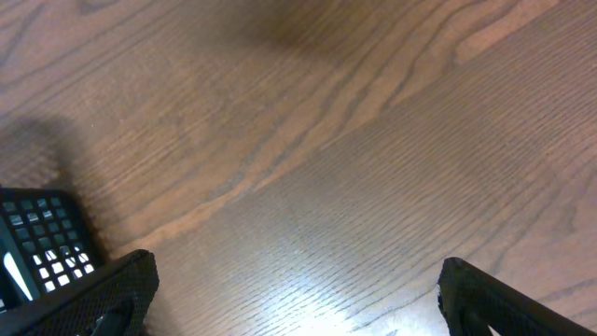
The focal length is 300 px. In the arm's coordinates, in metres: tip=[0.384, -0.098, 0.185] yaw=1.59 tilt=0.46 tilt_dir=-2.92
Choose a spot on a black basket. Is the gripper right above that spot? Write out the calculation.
Black basket: at (47, 244)
Where the gripper would land: (317, 207)
Gap right in the image ≈ -0.229 m
Gap up in the image ≈ -0.030 m
Image right, in the arm's axes = (cos(yaw), sin(yaw)) = (cos(1.59), sin(1.59)) = (-0.019, 1.000)
Image up, in the arm's axes = (-sin(yaw), cos(yaw)) = (-1.000, -0.019)
Move = gap right · image right + gap up · image up = -0.229 · (-0.019, 1.000) + (-0.030) · (-1.000, -0.019) = (0.034, -0.228) m
New position = tip + move = (0.384, -0.098) + (0.034, -0.228) = (0.418, -0.326) m
Distance to move = √(0.034² + (-0.228)²) = 0.231 m
Lined up (within 0.02 m)? 0.231 ≥ 0.02, so no
